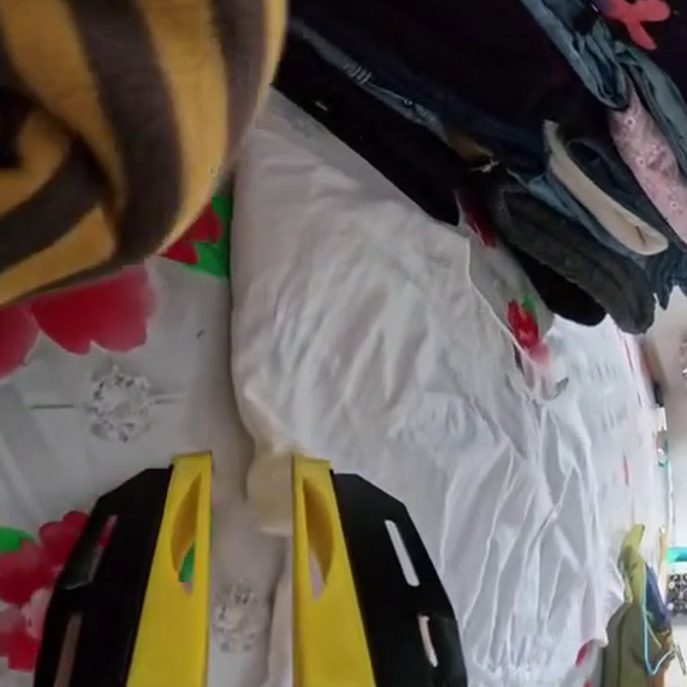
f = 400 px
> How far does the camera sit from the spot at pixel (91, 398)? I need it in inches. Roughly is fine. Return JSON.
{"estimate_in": 6}
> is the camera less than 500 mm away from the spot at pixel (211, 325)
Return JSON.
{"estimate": true}
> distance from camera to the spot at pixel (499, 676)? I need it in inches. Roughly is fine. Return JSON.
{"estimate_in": 11}
